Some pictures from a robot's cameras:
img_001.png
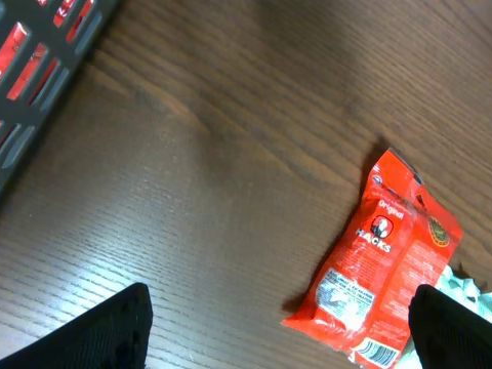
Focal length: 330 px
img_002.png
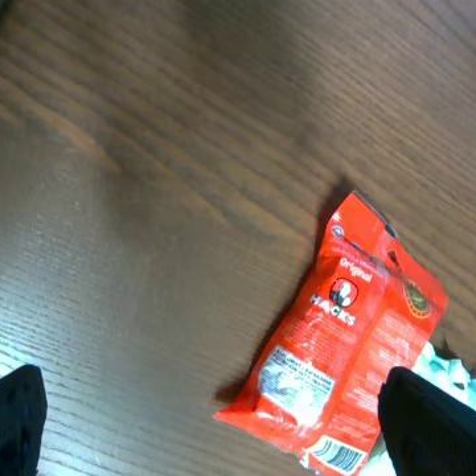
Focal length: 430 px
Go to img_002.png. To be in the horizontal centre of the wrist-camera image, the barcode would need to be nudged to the left.
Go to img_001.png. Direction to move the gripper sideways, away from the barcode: left.
